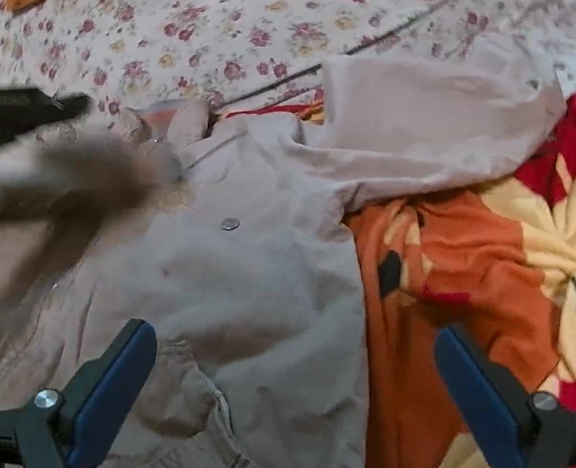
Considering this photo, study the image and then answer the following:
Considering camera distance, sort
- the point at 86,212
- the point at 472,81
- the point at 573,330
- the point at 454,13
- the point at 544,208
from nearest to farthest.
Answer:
1. the point at 573,330
2. the point at 544,208
3. the point at 472,81
4. the point at 86,212
5. the point at 454,13

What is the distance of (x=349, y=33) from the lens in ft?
1.390

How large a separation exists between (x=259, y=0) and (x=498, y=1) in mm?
362

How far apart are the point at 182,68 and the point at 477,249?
1.441ft

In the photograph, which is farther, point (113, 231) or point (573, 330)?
point (113, 231)

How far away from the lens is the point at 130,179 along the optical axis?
0.313 metres

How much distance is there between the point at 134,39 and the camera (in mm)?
452

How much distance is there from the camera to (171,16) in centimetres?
44.8

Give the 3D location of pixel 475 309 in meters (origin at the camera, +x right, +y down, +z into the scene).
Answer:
(0.099, 0.041, 0.168)

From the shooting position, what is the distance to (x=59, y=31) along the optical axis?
0.447 m

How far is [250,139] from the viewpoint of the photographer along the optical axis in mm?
368

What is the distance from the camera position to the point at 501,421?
6.5cm

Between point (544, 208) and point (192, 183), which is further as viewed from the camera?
point (192, 183)

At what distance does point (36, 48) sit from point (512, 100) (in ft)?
2.331

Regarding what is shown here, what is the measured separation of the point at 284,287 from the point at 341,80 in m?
0.189

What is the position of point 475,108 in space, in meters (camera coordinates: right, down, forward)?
(0.154, -0.102, 0.251)

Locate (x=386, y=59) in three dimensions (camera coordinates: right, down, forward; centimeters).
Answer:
(8.7, -15.4, 28.1)

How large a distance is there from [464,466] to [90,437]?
0.141m

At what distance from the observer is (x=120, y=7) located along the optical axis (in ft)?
1.451

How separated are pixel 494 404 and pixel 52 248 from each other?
355mm

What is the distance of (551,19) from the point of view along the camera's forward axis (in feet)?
1.217

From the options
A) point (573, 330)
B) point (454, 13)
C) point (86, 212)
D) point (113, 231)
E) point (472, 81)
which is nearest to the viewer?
point (573, 330)

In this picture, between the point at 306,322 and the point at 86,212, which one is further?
the point at 86,212
